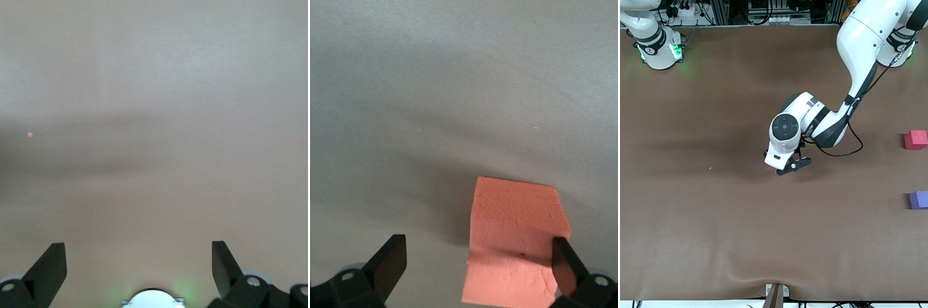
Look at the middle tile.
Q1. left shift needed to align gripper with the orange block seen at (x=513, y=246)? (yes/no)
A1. no

